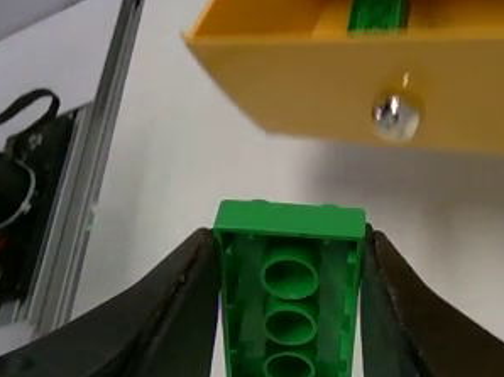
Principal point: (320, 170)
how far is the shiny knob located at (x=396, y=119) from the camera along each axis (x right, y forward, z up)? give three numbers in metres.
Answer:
0.032, 0.278, 0.022
